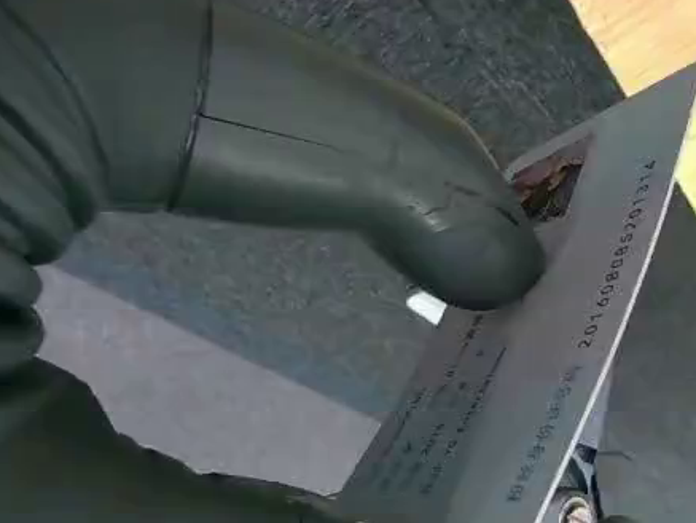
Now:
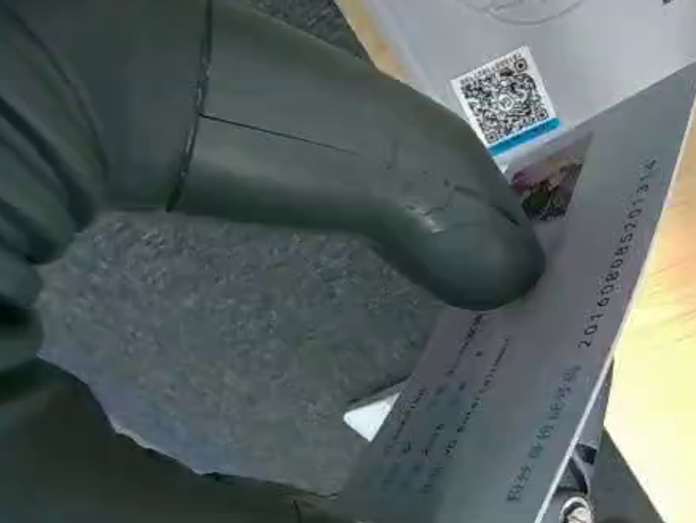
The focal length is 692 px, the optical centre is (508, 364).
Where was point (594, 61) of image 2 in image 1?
out of view
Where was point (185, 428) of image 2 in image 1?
[261, 328]
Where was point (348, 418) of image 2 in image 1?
[415, 300]
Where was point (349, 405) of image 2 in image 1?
[415, 287]
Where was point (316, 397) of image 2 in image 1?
[381, 283]
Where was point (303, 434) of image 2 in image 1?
[374, 322]
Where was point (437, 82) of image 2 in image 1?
out of view
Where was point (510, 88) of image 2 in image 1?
out of view
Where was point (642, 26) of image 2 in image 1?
out of view
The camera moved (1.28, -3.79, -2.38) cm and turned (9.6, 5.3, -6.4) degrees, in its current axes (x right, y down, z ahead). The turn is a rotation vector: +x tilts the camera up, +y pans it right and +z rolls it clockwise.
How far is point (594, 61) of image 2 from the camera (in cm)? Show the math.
Match in image 1: out of view, so can't triangulate
Depth by eye ~ 18.7 cm
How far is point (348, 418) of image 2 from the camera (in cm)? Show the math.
Match in image 1: (415, 300)
Lens distortion: small
Without the rotation = (415, 300) rotated by (-9.6, -5.3, 6.4) degrees = (351, 402)
Parallax in y = 402 - 418 = -16 px
Pixels from centre = 402 - 364 = 38 px
Depth = (focal length * move down - pixels from centre * move ahead) / parallax = (692 * (-3.79) - 38 * (-2.38)) / (-16) = (-2622.68 - (-90.44)) / (-16) = -2532.24 / (-16) = 158.3 cm
